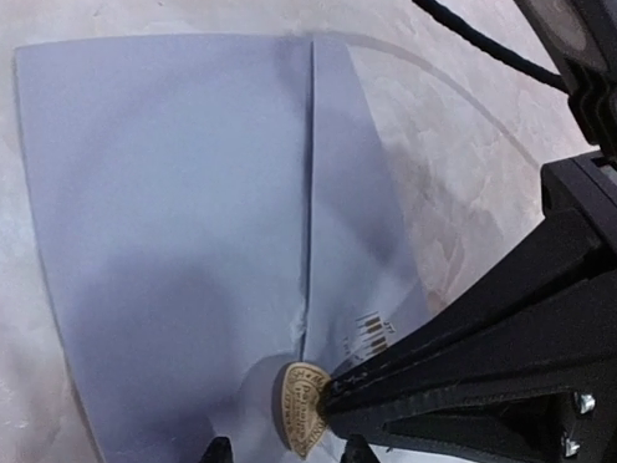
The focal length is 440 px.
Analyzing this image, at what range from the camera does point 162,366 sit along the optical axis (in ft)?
0.32

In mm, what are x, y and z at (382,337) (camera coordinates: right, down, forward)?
(23, 33, 134)

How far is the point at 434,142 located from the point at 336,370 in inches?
3.90

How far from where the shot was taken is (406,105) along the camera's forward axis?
0.17 m

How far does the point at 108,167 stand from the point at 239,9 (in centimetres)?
7.2

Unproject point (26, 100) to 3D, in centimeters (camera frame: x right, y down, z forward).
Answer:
(-7.1, -3.4, 9.2)

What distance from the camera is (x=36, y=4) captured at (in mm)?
97

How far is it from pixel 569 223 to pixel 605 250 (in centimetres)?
1.2

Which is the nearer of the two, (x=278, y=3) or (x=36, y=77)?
(x=36, y=77)

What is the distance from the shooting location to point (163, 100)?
11.2 cm

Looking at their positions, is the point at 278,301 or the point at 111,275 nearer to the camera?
the point at 111,275

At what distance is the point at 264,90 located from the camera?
5.15 inches

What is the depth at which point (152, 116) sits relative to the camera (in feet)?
0.36

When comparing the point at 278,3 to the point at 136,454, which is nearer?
the point at 136,454

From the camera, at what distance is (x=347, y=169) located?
141mm

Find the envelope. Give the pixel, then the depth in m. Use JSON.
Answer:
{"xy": [169, 210], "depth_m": 0.107}

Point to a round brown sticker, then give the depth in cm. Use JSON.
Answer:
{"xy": [302, 408], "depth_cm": 11.1}

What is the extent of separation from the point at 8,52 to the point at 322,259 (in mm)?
107

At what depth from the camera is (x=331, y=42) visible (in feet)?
0.50
